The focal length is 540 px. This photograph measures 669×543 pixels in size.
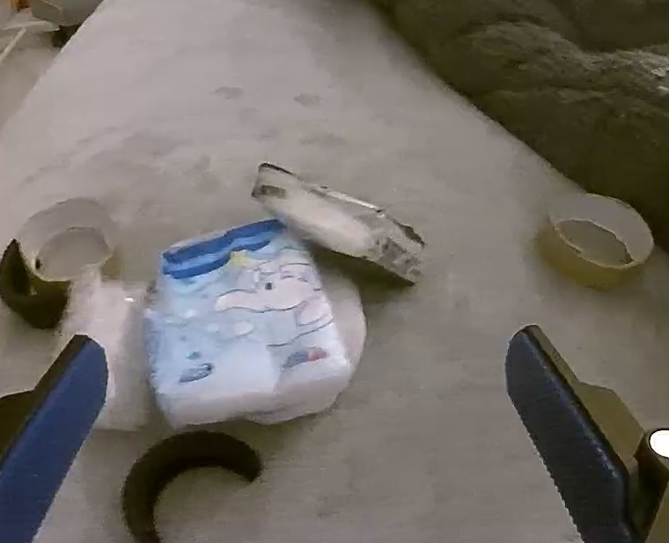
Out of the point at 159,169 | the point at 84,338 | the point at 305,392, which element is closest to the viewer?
the point at 84,338

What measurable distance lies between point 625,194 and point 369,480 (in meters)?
0.18

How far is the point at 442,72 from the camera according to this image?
1.071ft

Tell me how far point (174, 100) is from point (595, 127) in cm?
24.9

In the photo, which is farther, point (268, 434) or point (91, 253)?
point (91, 253)

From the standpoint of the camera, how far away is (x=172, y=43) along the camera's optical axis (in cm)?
36.5

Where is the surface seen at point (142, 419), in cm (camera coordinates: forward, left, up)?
(18.3, 6.8, -5.6)

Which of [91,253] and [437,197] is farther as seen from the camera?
[437,197]

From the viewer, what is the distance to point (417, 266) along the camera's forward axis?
221 millimetres

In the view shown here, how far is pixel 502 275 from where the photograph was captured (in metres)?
0.24

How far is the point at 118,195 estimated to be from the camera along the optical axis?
0.26m

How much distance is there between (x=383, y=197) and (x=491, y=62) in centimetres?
11.3

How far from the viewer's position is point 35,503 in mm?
75

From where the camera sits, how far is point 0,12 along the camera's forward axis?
47.22 inches

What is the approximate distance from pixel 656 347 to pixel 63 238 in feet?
0.93

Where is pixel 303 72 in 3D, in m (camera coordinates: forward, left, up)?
(0.338, 0.020, 0.130)

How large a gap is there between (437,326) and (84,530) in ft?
0.52

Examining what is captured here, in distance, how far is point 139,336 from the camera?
18.9 cm

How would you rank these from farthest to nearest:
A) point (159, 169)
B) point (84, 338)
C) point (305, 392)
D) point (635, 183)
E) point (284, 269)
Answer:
point (159, 169) > point (635, 183) > point (284, 269) > point (305, 392) > point (84, 338)

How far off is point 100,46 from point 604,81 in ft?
1.19

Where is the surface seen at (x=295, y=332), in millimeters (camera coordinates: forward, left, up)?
(162, 12, -18)

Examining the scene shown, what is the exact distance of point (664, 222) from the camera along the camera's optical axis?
22.7 cm

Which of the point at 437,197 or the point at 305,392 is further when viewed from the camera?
the point at 437,197
